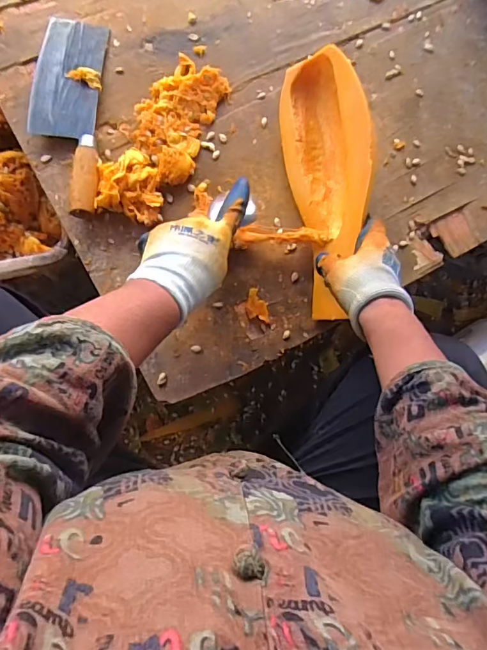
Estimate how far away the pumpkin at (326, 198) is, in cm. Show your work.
Edges: (302, 60), (343, 316)
Actual size ≈ 31.1 cm
Apparent size = √((343 - 302)² + (316 - 60)²) = 259 px
Focal length ≈ 440 px
Distance from the camera = focal length · actual size / apparent size = 440 · 31.1 / 259 = 52.8 cm
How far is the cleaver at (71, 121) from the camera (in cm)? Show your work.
Edges: (83, 21), (69, 210)
Actual size ≈ 23.4 cm
Apparent size = √((83 - 69)² + (210 - 21)²) = 190 px
Distance from the camera = focal length · actual size / apparent size = 440 · 23.4 / 190 = 54.2 cm
